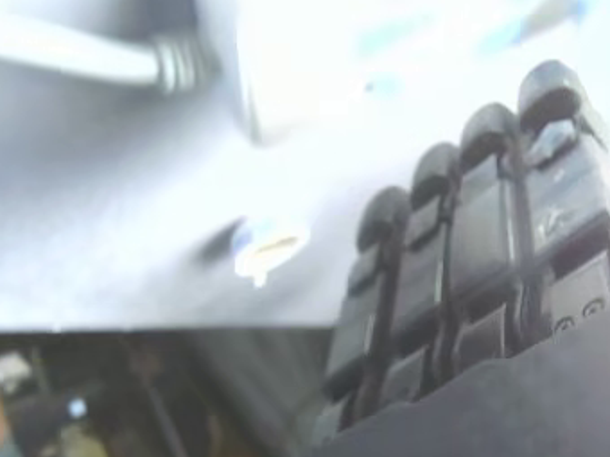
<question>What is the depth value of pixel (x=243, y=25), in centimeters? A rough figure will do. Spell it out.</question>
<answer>fourteen centimetres</answer>
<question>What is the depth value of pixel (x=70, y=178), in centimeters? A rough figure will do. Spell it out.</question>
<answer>twenty-two centimetres</answer>
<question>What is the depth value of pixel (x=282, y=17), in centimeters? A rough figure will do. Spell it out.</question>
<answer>fifteen centimetres</answer>
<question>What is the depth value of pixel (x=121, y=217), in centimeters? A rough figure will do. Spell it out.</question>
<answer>twenty-six centimetres</answer>
